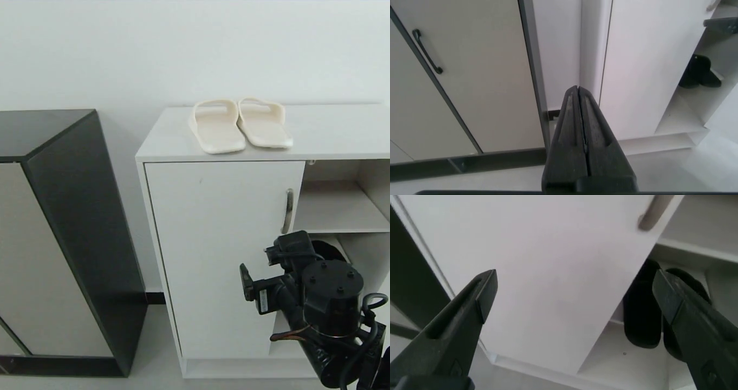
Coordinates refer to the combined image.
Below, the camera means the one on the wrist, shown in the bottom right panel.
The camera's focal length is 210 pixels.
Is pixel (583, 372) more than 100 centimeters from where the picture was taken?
no
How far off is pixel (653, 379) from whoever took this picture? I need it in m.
approximately 0.627 meters
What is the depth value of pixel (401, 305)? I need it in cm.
approximately 56.7 centimeters
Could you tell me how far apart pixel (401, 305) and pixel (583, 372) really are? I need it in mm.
approximately 543 millimeters
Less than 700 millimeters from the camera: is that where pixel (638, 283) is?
yes
